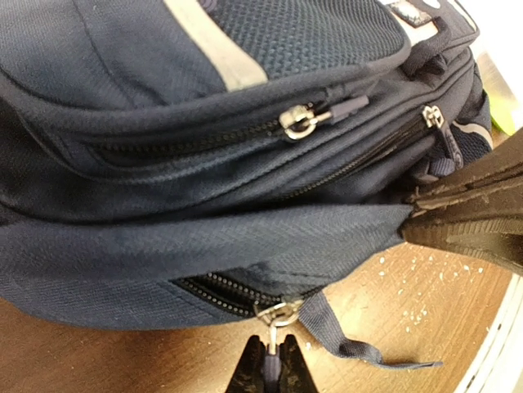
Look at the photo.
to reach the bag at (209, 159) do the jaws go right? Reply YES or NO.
NO
